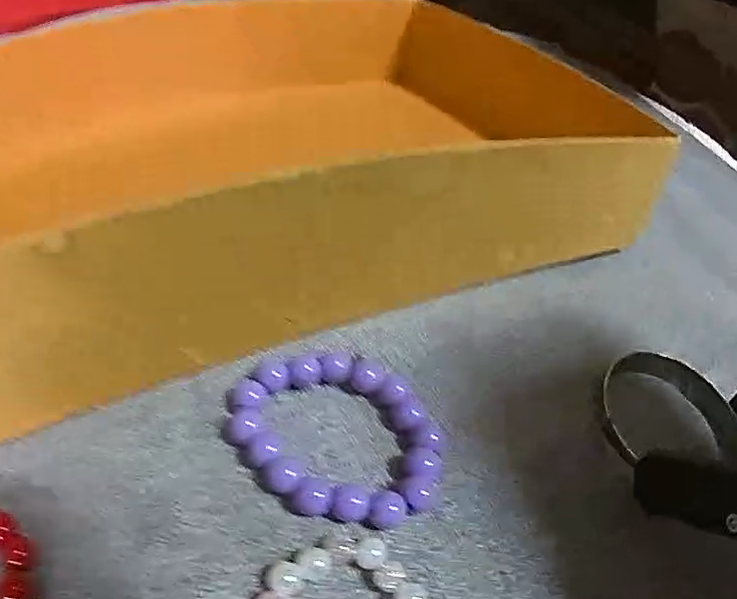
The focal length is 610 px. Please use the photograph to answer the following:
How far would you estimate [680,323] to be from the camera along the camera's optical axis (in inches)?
9.65

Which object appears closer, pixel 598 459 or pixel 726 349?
pixel 598 459

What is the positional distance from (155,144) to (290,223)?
160 millimetres

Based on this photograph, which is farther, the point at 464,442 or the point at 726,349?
the point at 726,349

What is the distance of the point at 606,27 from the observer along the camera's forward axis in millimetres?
821

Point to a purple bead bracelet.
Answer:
(242, 439)

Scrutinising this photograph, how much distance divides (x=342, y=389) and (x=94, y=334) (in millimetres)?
72

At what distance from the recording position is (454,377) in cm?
19.0

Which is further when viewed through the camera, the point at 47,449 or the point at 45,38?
the point at 45,38

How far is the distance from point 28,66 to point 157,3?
393 millimetres

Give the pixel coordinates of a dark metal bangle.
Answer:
(622, 431)

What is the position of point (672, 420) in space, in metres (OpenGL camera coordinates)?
(0.109, -0.036, -0.196)

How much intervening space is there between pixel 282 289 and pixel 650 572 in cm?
13.2

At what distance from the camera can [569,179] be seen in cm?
21.6

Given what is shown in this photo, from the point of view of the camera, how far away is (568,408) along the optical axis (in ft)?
0.620

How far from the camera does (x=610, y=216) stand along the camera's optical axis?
0.249m

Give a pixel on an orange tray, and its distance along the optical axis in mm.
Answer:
(182, 301), 155 mm

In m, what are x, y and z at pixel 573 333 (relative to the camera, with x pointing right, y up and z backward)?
(0.076, -0.009, -0.221)

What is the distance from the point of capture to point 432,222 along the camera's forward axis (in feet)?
0.626

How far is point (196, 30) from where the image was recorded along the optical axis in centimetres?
30.1
